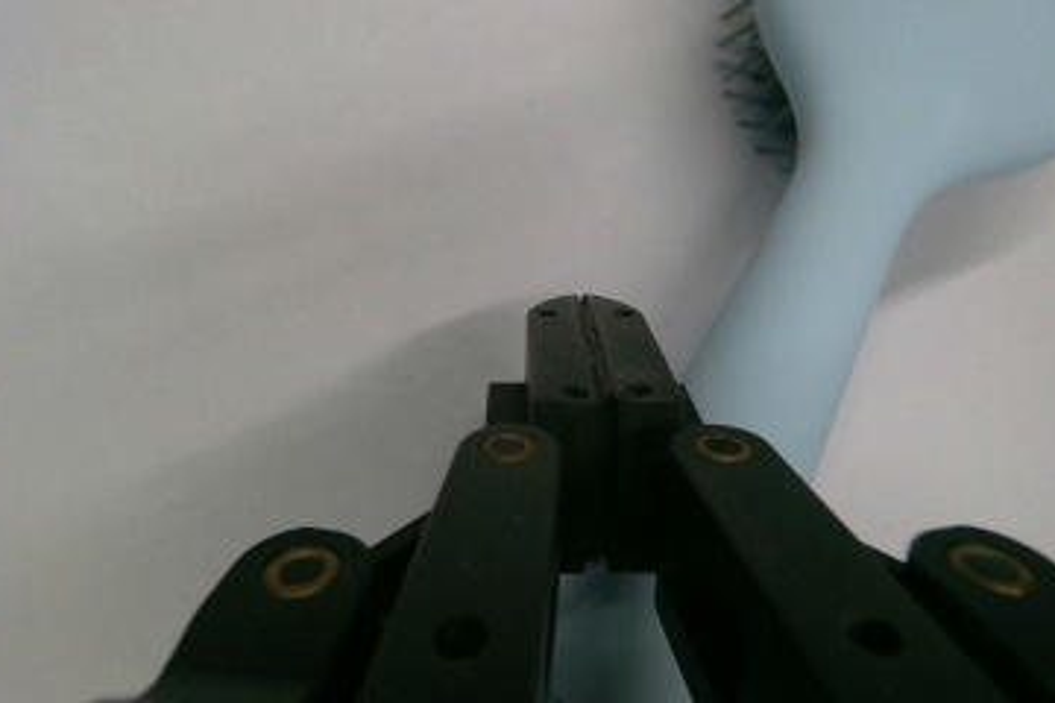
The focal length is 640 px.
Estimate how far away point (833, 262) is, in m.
0.10
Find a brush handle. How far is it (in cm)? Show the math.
Pixel: (766, 376)
Edge pixels: (739, 282), (861, 330)
Span in the image = sqrt((861 - 739)^2 + (330 - 282)^2) = 131 px
Actual span: about 2.2 cm
Distance from the camera = focal length * actual span / span in the image = 640 * 2.2 / 131 = 10.7 cm
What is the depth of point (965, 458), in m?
0.13
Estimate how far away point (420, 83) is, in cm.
12.7
